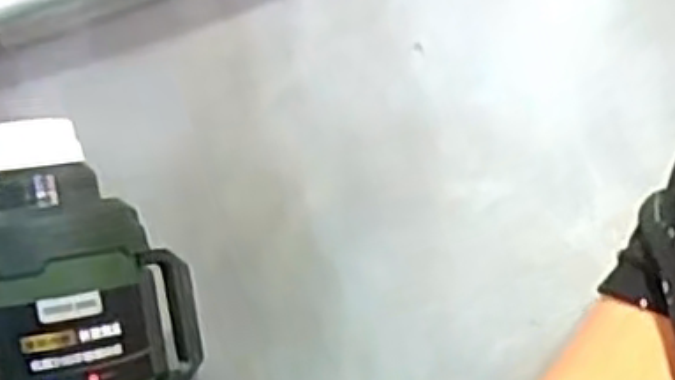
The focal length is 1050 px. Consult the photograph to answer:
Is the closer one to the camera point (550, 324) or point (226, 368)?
point (550, 324)

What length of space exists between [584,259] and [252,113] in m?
0.386

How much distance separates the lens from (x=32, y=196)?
91.6 cm

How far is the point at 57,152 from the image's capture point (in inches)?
36.81

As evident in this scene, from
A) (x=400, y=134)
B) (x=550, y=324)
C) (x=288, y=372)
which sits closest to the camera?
(x=550, y=324)

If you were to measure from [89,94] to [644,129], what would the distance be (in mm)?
655

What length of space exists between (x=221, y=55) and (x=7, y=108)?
1.044 feet

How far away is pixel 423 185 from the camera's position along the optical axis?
87.9 cm

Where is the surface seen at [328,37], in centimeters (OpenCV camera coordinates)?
(-0.7, -13.6, 95.8)

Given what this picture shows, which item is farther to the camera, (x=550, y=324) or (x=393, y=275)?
(x=393, y=275)

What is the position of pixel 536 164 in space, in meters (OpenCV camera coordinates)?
(0.153, -0.020, 0.800)

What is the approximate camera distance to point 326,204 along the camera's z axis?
0.962 metres

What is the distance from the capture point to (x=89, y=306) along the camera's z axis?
35.09 inches

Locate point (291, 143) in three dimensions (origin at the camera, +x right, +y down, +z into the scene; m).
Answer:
(-0.041, -0.043, 0.998)

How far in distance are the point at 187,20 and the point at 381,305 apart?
39.2 centimetres

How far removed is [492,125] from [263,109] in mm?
277

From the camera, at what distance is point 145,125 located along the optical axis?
1114 mm

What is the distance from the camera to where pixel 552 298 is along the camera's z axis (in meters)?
0.802

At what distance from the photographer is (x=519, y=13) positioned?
80.2 cm

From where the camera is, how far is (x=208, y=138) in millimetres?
1066

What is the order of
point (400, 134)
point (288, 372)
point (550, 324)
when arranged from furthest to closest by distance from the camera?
1. point (288, 372)
2. point (400, 134)
3. point (550, 324)

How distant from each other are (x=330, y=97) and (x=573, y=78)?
0.263 m

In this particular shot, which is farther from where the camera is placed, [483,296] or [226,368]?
[226,368]
